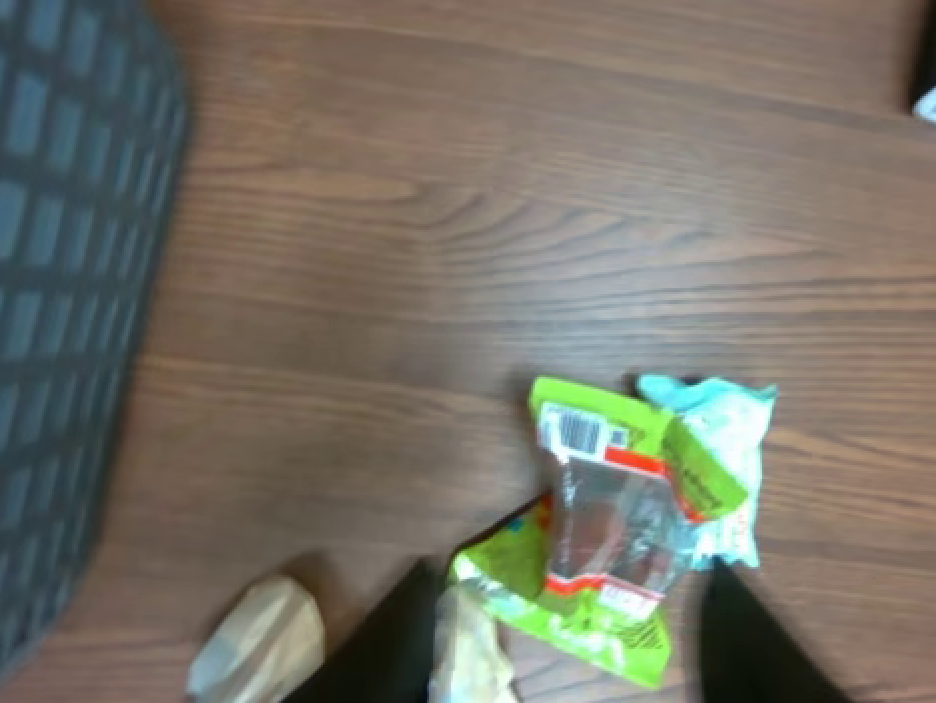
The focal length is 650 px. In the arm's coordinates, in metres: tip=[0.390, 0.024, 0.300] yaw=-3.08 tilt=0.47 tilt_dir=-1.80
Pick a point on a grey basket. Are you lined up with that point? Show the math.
Grey basket: pixel (52, 112)
Where the gripper would land: (486, 410)
Gap right in the image ≈ -0.160 m
Gap up in the image ≈ 0.120 m
Image right, in the arm's axes = (cos(yaw), sin(yaw)) = (cos(-3.08), sin(-3.08)) = (-0.998, -0.062)
Image up, in the arm's axes = (-sin(yaw), cos(yaw)) = (0.062, -0.998)
Move = gap right × image right + gap up × image up = -0.160 × (-0.998, -0.062) + 0.120 × (0.062, -0.998) = (0.167, -0.110) m
Target = tip + move = (0.390, 0.024) + (0.167, -0.110) = (0.557, -0.086) m
Distance to move = √(0.167² + (-0.110)²) = 0.200 m
Lined up (within 0.02 m)? 0.200 ≥ 0.02, so no
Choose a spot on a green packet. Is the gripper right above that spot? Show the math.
Green packet: pixel (621, 646)
Where the gripper would land: (486, 410)
Gap right in the image ≈ 0.079 m
Gap up in the image ≈ -0.137 m
Image right, in the arm's axes = (cos(yaw), sin(yaw)) = (cos(-3.08), sin(-3.08)) = (-0.998, -0.062)
Image up, in the arm's axes = (-sin(yaw), cos(yaw)) = (0.062, -0.998)
Move = gap right × image right + gap up × image up = 0.079 × (-0.998, -0.062) + (-0.137) × (0.062, -0.998) = (-0.087, 0.132) m
Target = tip + move = (0.390, 0.024) + (-0.087, 0.132) = (0.303, 0.156) m
Distance to move = √((-0.087)² + 0.132²) = 0.158 m
Lined up (within 0.02 m)? 0.158 ≥ 0.02, so no
